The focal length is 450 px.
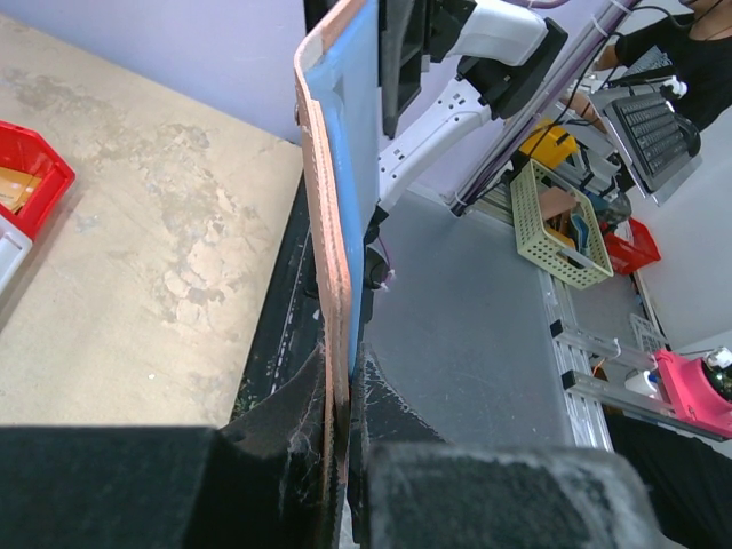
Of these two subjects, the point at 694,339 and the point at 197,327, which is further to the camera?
the point at 694,339

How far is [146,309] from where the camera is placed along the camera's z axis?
1.779ft

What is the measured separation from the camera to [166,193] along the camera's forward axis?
2.161 ft

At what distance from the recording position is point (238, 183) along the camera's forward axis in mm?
738

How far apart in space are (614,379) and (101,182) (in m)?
0.990

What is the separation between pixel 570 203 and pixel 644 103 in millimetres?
297

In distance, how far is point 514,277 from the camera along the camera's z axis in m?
0.935

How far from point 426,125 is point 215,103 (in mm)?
481

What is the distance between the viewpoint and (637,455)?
3.034 feet

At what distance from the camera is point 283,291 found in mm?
654

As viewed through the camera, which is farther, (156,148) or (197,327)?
(156,148)

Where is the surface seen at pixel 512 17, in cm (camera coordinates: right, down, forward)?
(14.4, -26.6, 44.9)

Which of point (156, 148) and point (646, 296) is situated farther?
point (646, 296)

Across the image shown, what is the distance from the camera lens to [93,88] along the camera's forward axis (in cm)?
71.6

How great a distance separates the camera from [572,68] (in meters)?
0.737

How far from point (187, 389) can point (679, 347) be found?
3200 mm

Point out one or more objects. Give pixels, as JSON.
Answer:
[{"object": "holder", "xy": [335, 229]}]

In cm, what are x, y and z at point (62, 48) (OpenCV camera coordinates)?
(-51.8, -38.4, 73.6)
